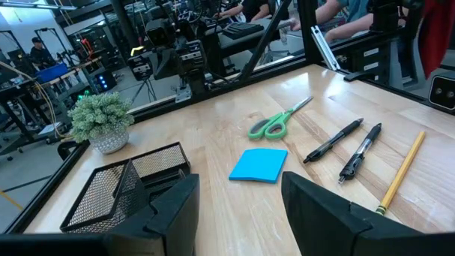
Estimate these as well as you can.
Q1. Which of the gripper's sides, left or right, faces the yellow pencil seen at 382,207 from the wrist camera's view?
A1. right

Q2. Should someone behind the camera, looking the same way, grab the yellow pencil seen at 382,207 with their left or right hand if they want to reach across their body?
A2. left

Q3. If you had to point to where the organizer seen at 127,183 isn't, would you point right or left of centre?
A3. right

